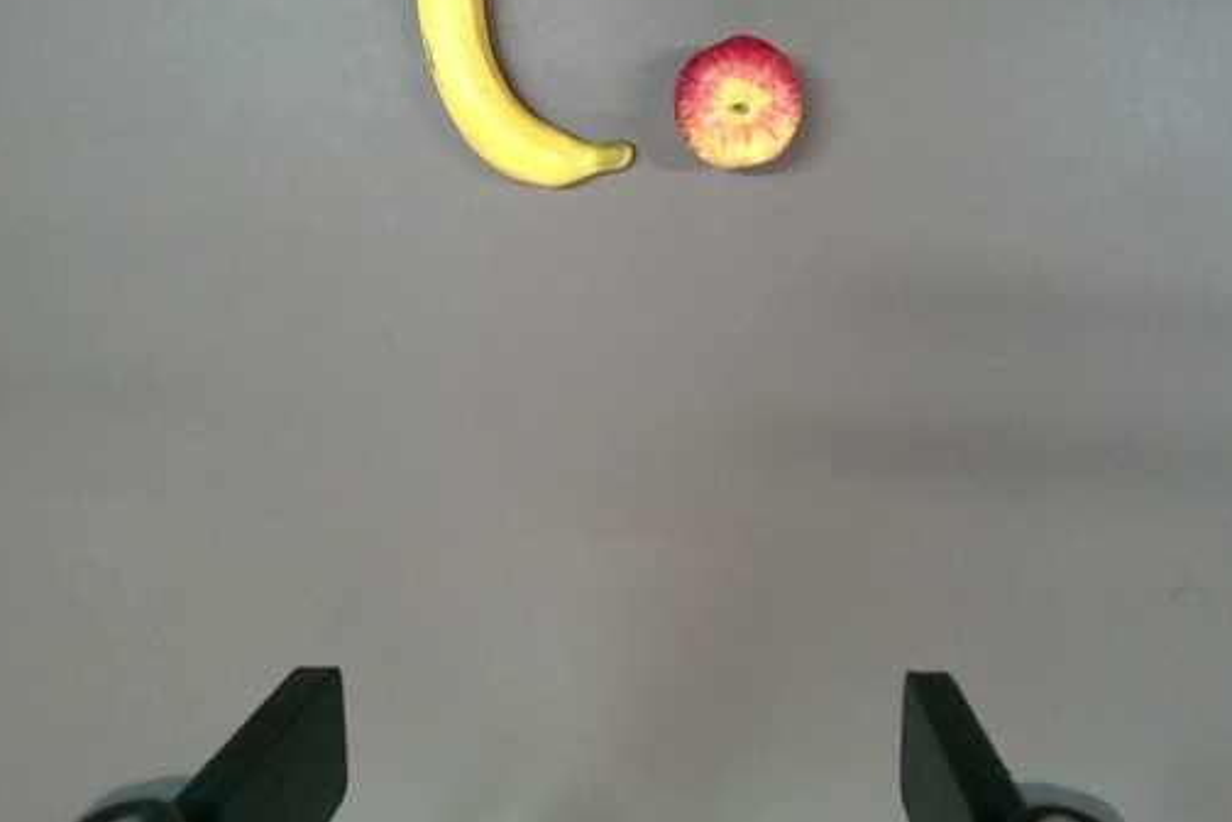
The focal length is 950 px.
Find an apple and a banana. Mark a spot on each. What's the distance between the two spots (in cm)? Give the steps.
Apple: pixel (737, 89), depth: about 52.8 cm
Banana: pixel (524, 145), depth: about 56.7 cm
Difference across the image: about 12.7 cm
Depth difference = 56.7 - 52.8 = 3.9 cm
Straight-line distance = sqrt(difference across the image^2 + depth difference^2) = sqrt(12.7^2 + 3.9^2) = 13.3 cm
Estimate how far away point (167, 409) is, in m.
0.644
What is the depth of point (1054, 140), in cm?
58.8
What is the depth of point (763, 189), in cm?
60.1
